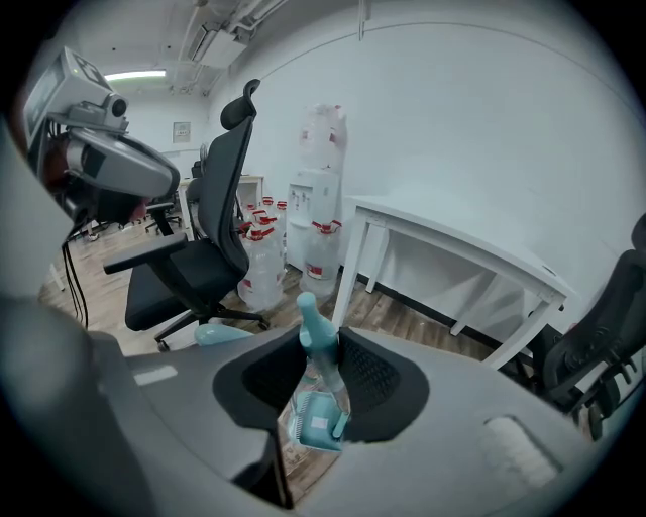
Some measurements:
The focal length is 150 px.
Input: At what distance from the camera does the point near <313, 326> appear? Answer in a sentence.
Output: From where the picture was taken, the point near <313, 326> is about 8.9 cm away.
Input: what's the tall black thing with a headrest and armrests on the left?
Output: an office chair
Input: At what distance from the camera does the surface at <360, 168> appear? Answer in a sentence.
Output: The surface at <360, 168> lies at roughly 97.9 cm from the camera.
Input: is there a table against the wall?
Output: yes, a white one
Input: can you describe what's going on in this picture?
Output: it's a fisheye view of an office-like room with white walls and a wood-look floor. there are black office chairs, a white table, and a water dispenser with big clear bottles around it. in the foreground, a gripper is around a clear and teal object.
